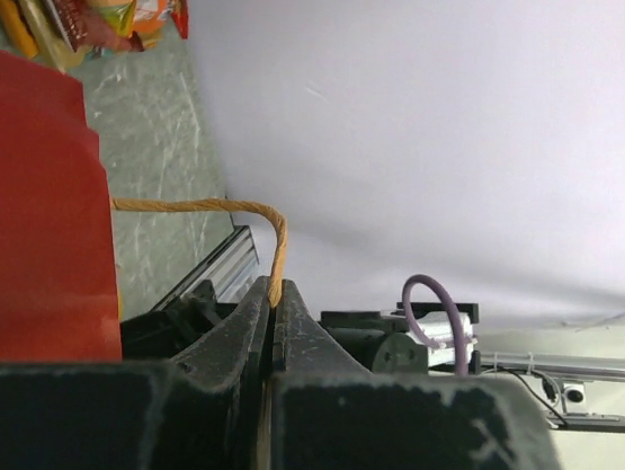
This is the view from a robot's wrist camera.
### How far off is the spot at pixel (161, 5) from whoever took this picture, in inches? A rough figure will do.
The depth is 22in.

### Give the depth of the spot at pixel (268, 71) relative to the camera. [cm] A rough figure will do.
78cm, roughly.

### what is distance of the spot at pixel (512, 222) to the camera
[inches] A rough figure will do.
Close to 32in.

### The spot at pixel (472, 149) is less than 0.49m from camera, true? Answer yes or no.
No

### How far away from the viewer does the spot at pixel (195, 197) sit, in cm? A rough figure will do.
Estimated at 76cm.

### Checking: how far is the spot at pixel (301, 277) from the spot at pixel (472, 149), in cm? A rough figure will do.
It's about 43cm.

